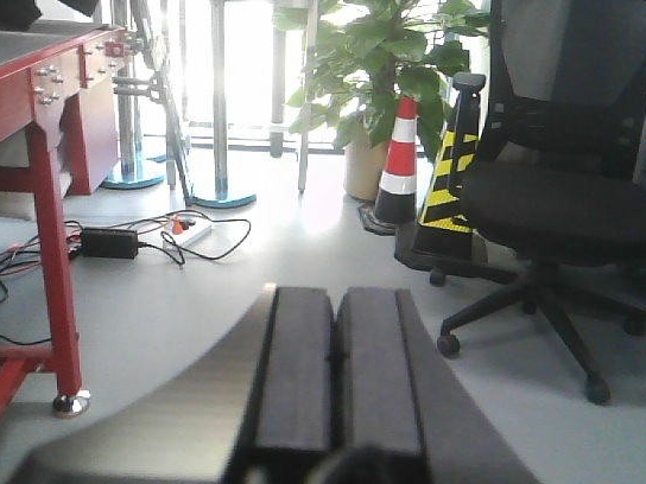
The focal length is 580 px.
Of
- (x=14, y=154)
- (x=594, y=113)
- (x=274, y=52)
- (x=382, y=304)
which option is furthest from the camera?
(x=274, y=52)

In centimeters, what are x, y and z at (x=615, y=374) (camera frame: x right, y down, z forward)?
(75.1, 33.8, 153.9)

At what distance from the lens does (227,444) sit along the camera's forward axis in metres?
0.070

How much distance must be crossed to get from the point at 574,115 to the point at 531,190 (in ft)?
1.115

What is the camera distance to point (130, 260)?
1.939 m

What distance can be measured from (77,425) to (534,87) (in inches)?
56.60

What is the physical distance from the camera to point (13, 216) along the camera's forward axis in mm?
1145

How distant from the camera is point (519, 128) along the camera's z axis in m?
1.675

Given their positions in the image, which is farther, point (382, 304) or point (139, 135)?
point (139, 135)

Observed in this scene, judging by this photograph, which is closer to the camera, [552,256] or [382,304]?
[382,304]

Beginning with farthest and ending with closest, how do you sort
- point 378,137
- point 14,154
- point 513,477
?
point 378,137
point 14,154
point 513,477

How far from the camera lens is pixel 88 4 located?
1332mm

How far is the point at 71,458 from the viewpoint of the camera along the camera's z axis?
64 millimetres

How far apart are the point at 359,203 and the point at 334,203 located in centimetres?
10.7

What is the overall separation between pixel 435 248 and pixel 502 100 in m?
0.552

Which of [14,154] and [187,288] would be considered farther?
[187,288]

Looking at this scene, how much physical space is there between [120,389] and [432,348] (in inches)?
55.45

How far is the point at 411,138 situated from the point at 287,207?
592mm

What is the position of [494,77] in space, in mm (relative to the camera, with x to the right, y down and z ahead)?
(495, -475, 1661)

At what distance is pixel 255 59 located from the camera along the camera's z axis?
2.859 m

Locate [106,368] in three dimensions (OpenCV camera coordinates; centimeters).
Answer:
(-52.2, 30.3, 144.7)

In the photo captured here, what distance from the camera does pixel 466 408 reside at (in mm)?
83

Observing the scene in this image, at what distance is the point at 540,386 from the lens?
148.1 cm
